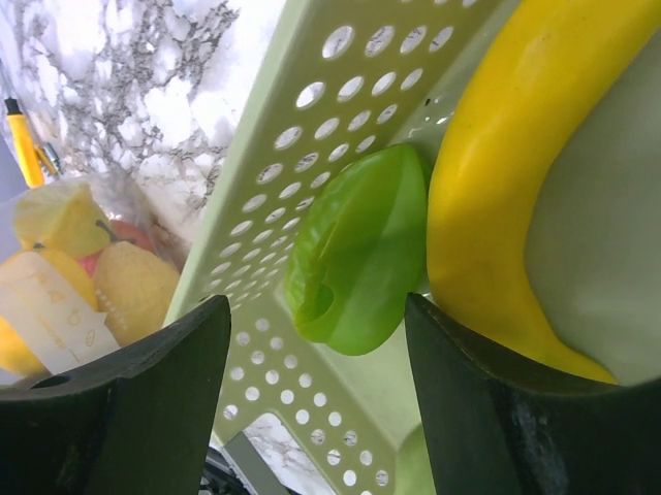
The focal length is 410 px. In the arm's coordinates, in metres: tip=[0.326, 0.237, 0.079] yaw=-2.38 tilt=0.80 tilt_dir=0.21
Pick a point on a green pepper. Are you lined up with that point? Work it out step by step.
Green pepper: pixel (356, 253)
Spot straight below the gripper: (336, 290)
Gap right in the picture ≈ 0.005 m
Gap up in the picture ≈ 0.016 m
Picture right, in the arm's axes = (cos(yaw), sin(yaw)) = (cos(-2.38), sin(-2.38)) = (-0.724, -0.690)
Picture up, in the arm's axes = (-sin(yaw), cos(yaw)) = (0.690, -0.724)
Move = gap right × picture right + gap up × picture up = 0.005 × (-0.724, -0.690) + 0.016 × (0.690, -0.724) = (0.007, -0.015) m
Goal = tip + move = (0.326, 0.237) + (0.007, -0.015) = (0.333, 0.222) m
Length of the move = √(0.007² + (-0.015)²) = 0.017 m
Lined up (within 0.02 m)? 0.017 < 0.02, so yes
